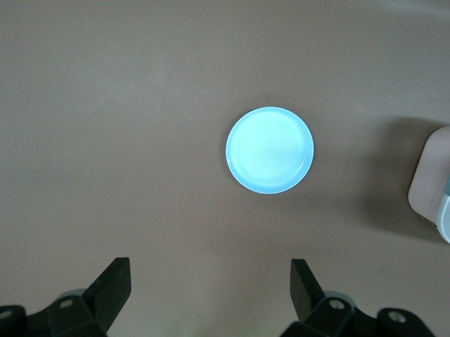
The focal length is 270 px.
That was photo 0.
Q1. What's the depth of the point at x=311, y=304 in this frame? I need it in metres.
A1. Somewhere near 0.115 meters.

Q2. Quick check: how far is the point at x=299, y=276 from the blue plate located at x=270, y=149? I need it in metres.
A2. Around 0.473 meters.

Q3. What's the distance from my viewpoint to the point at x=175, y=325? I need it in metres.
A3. Roughly 0.684 meters from the viewpoint.

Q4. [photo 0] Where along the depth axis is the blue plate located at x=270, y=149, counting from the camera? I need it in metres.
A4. Close to 0.590 meters.

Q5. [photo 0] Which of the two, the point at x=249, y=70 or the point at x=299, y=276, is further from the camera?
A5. The point at x=249, y=70.

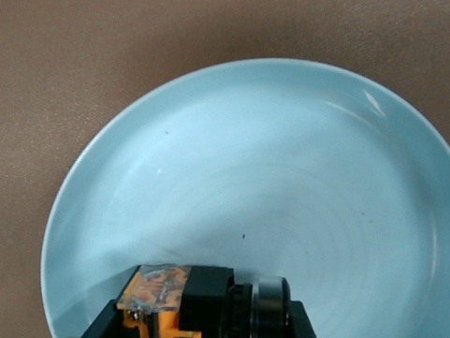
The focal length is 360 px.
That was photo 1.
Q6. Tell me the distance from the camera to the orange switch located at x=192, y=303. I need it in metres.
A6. Estimated at 0.129 meters.

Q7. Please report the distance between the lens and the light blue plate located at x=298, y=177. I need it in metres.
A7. About 0.156 meters from the camera.

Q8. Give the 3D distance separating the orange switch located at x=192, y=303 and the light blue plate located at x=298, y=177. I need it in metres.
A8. Roughly 0.069 meters.

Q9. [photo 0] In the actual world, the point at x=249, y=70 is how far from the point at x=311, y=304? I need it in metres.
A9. Roughly 0.527 meters.

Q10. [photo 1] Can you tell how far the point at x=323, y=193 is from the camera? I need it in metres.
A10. It's 0.159 meters away.

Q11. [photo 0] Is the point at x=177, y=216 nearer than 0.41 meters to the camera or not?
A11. nope

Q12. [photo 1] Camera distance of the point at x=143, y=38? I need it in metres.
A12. Maybe 0.148 meters.

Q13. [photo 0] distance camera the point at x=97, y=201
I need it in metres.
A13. It's 0.632 meters away.

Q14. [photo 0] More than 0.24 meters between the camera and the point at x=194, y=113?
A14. yep

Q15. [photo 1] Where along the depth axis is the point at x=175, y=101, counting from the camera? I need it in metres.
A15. That's 0.141 meters.

